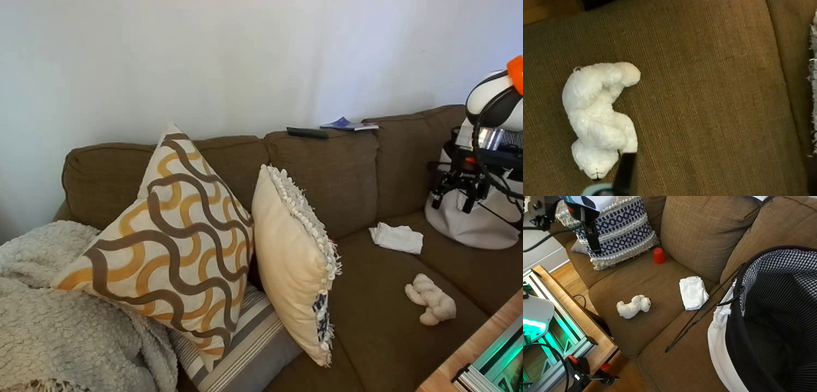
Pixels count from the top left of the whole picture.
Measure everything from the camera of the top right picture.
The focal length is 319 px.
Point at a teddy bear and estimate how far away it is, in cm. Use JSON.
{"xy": [592, 120], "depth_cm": 48.3}
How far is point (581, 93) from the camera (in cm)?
46.0
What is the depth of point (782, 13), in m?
0.58
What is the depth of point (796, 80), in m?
0.60
